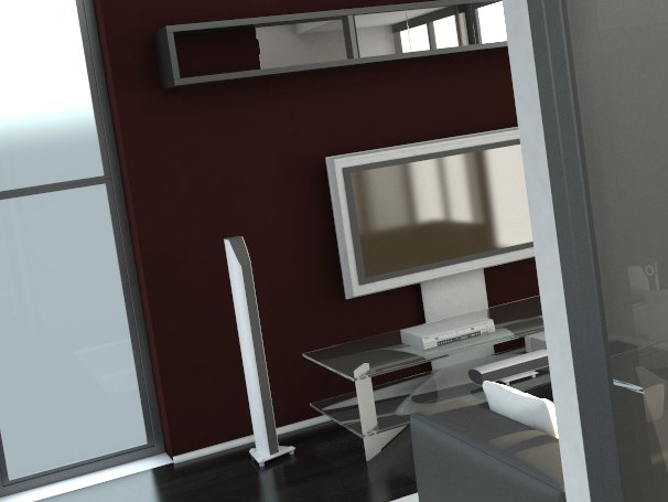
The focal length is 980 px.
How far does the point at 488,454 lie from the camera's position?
2.97 meters

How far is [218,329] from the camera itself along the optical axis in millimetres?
5427

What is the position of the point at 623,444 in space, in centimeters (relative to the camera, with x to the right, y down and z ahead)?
(31, 21, 107)

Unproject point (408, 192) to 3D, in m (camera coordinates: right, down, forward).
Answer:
(0.43, -0.34, 5.58)

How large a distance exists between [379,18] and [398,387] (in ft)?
6.84

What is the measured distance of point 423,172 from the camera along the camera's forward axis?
5610 mm

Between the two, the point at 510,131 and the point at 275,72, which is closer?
the point at 275,72

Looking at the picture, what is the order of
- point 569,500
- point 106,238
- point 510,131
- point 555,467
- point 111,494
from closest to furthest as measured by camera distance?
point 569,500 → point 555,467 → point 111,494 → point 106,238 → point 510,131

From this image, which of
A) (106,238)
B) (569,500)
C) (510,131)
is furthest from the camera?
(510,131)

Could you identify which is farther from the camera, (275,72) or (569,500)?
(275,72)

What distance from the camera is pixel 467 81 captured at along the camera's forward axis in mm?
5897

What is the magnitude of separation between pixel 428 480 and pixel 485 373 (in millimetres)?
2040

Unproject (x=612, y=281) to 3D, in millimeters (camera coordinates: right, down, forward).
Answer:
(295, 33, 1027)

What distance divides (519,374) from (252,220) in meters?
1.71

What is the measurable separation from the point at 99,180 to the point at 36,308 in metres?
0.75

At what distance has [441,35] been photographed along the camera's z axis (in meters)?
5.48

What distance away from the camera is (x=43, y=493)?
5223 millimetres

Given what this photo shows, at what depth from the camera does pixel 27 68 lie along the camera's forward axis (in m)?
5.15

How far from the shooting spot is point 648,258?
965 millimetres

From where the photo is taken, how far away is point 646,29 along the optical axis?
35.4 inches

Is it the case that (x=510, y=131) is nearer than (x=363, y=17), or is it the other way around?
(x=363, y=17)

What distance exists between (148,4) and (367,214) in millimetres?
1643

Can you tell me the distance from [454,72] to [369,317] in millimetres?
1562
